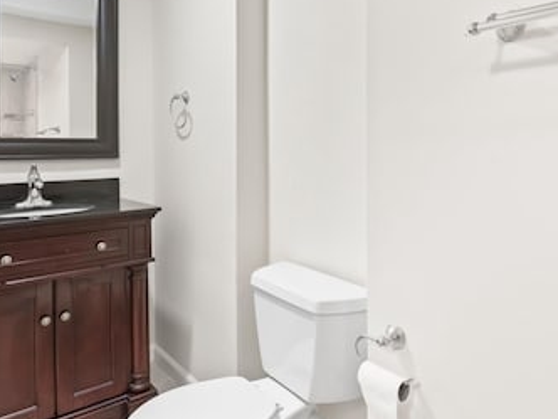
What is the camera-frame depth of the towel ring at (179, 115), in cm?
227.0
